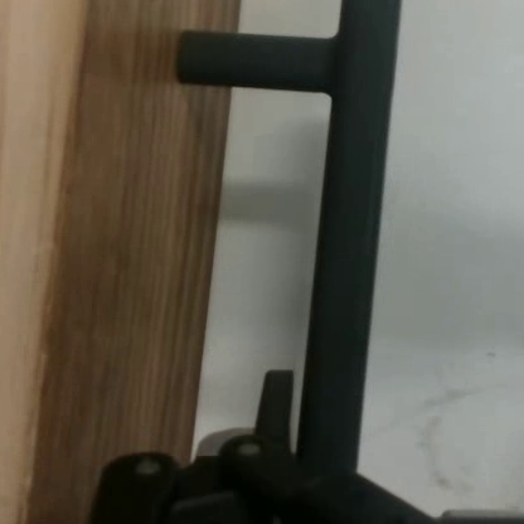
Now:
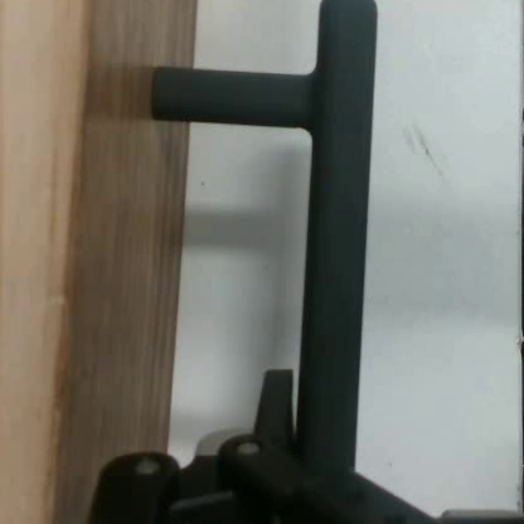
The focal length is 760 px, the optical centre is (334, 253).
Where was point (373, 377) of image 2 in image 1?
out of view
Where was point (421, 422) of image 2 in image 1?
out of view
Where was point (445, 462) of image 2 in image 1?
out of view
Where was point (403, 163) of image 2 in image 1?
out of view
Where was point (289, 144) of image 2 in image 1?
out of view
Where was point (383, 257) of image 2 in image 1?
out of view
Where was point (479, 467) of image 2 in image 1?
out of view
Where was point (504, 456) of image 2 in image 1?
out of view
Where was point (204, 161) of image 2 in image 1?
out of view
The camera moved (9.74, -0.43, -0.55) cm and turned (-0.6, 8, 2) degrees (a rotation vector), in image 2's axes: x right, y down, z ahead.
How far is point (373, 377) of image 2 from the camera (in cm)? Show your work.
Same point in image 1: out of view, so can't triangulate
Depth by eye ≈ 26.6 cm
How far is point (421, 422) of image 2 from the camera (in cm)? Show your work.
Same point in image 1: out of view, so can't triangulate
Depth by eye ≈ 26.5 cm
